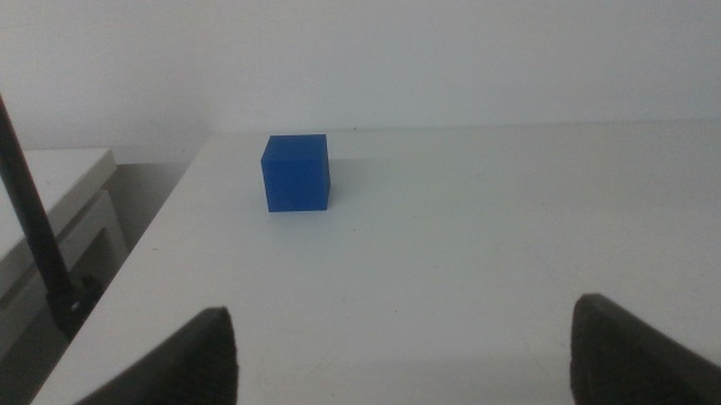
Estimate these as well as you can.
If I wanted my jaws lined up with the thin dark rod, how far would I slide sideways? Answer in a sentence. I need to move sideways to line up with the thin dark rod, and the move is 29.1 cm to the left.
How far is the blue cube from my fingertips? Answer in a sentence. The straight-line distance between the gripper tips and the blue cube is 36.7 cm.
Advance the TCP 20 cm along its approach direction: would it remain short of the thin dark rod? Yes.
